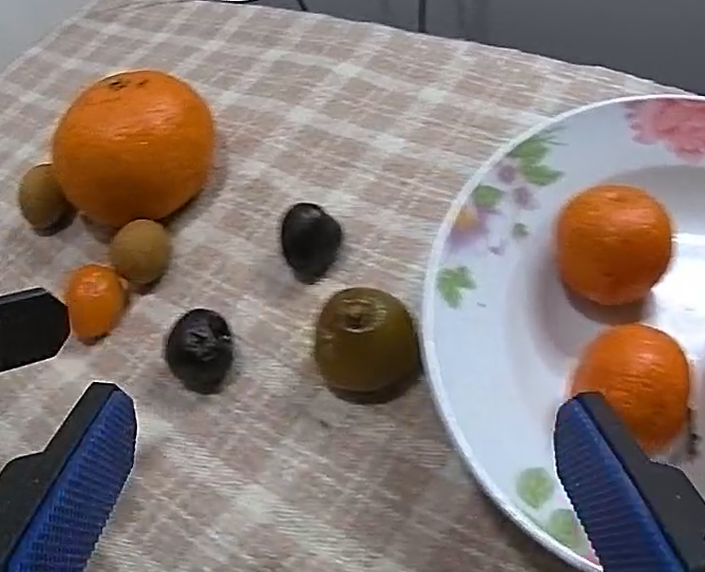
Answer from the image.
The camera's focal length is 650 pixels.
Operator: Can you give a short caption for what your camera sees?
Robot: Assorted fruit on a checked tablecloth
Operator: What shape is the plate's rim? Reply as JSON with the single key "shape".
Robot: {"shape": "round"}
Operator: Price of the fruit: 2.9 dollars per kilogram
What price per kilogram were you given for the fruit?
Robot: 2.9 dollars per kilogram
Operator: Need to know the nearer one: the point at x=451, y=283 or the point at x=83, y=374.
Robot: The point at x=451, y=283
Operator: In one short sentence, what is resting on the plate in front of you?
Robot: Two small orange citrus fruits are on the plate.
